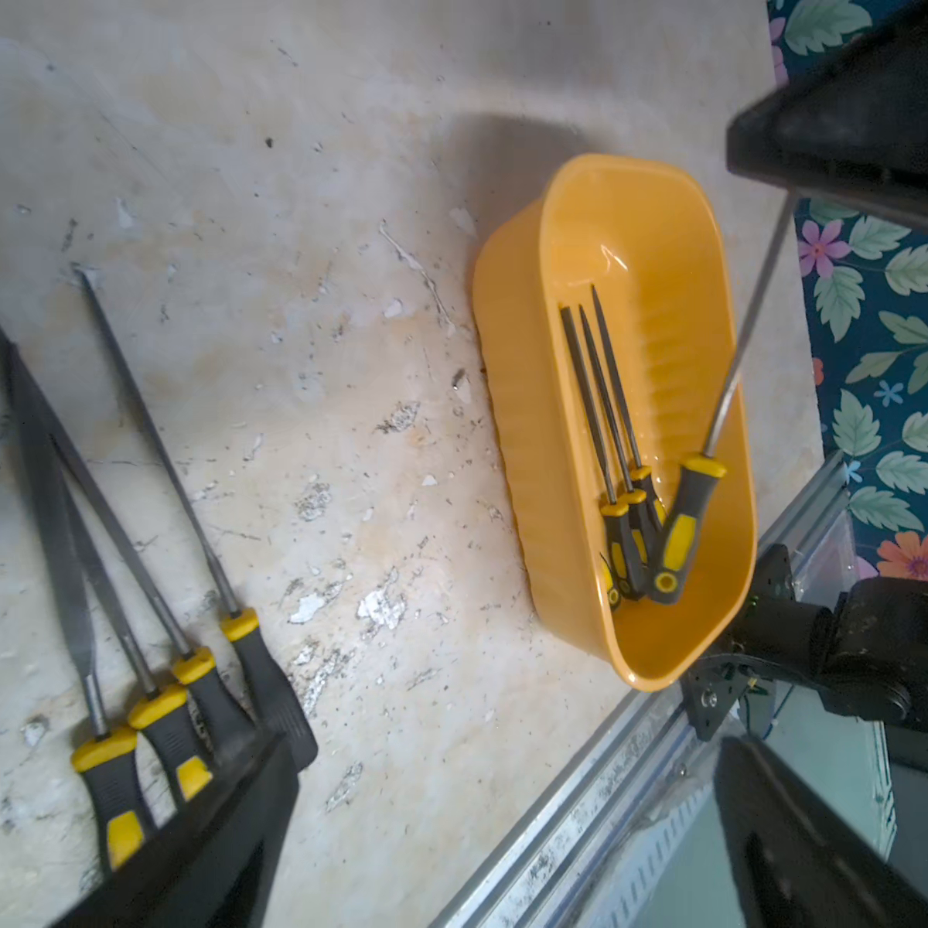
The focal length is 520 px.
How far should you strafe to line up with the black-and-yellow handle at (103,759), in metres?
Lining my fingers up with the black-and-yellow handle at (103,759) takes a sideways move of 0.128 metres to the left.
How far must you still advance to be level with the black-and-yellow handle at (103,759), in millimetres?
Measured along the approach axis, the fingertips are short of the black-and-yellow handle at (103,759) by 43 millimetres.
